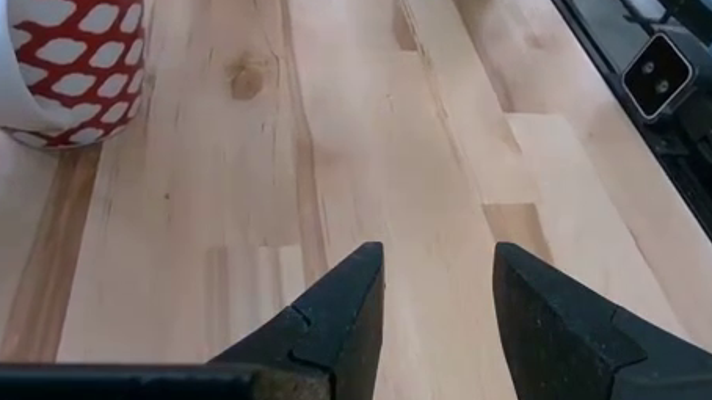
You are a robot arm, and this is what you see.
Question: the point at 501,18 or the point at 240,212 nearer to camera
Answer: It's the point at 240,212.

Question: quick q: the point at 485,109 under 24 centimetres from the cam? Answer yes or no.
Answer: No.

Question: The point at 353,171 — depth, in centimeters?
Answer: Depth: 25.9 centimetres.

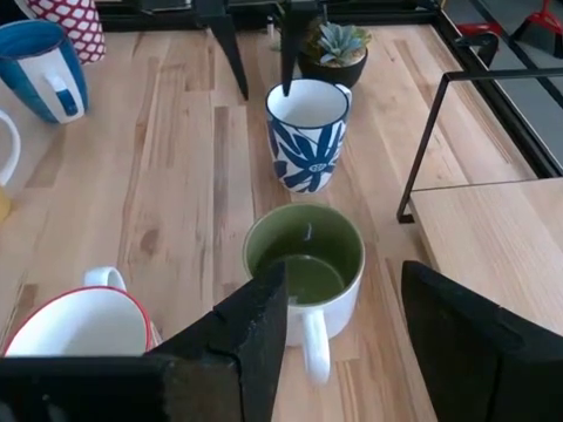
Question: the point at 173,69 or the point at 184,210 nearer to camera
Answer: It's the point at 184,210.

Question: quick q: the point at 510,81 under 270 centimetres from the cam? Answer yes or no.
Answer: Yes.

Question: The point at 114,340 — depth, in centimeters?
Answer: Depth: 29.0 centimetres.

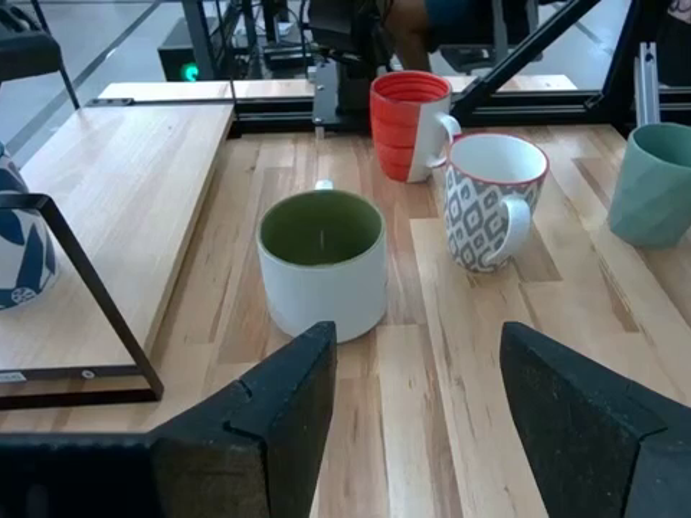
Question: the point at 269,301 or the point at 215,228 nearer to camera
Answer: It's the point at 269,301.

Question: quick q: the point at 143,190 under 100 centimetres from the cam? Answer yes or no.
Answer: Yes.

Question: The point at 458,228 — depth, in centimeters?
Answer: Depth: 40.9 centimetres.

